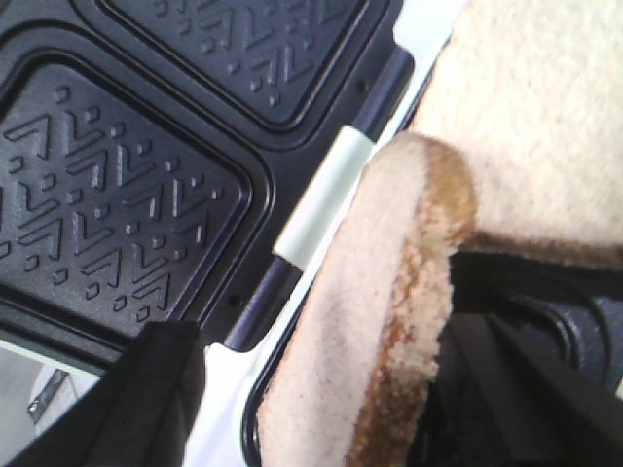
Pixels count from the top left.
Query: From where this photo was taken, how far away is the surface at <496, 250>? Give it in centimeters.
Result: 16.3 cm
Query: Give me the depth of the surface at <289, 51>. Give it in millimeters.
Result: 236 mm
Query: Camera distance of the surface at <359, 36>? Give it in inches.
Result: 9.8 in
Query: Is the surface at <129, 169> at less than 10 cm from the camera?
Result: Nope
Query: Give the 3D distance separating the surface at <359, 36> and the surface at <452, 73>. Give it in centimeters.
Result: 6.3 cm
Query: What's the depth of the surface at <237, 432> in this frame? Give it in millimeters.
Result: 225 mm
